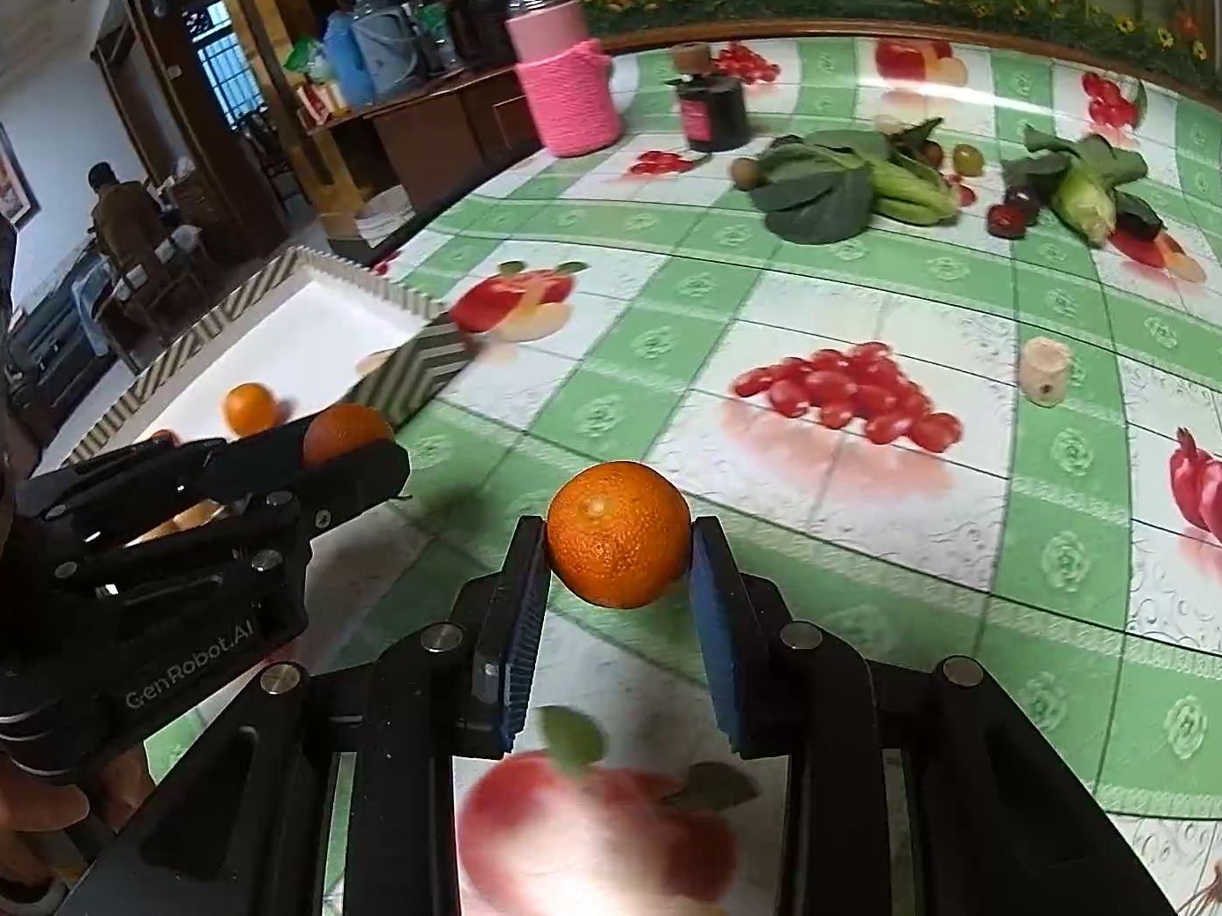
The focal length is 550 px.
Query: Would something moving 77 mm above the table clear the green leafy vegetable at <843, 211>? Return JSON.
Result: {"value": true}
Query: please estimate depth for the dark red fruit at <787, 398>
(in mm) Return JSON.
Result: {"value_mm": 213}
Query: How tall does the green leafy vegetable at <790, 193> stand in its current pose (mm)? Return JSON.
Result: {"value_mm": 24}
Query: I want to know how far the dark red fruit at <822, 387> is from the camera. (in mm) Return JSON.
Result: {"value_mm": 212}
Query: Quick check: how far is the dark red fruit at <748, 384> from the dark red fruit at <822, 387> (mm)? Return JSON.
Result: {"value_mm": 31}
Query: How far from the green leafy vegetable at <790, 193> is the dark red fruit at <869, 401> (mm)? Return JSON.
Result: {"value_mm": 168}
